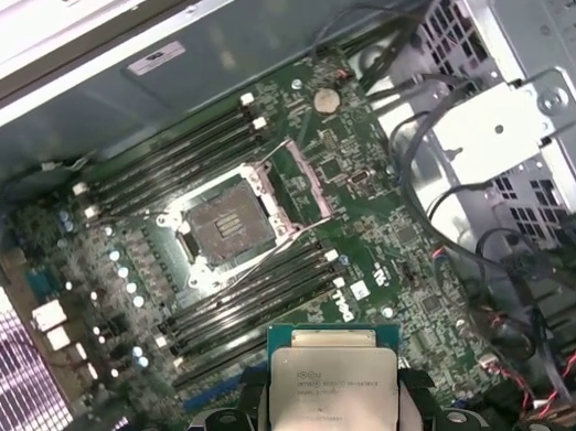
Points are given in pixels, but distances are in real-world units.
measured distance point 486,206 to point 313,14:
205 millimetres.
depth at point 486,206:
353 millimetres.
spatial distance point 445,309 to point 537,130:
156 millimetres.
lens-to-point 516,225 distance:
345 millimetres.
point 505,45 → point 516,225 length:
151 millimetres.
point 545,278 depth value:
264 millimetres.
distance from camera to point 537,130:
258 millimetres.
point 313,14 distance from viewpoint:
282 millimetres.
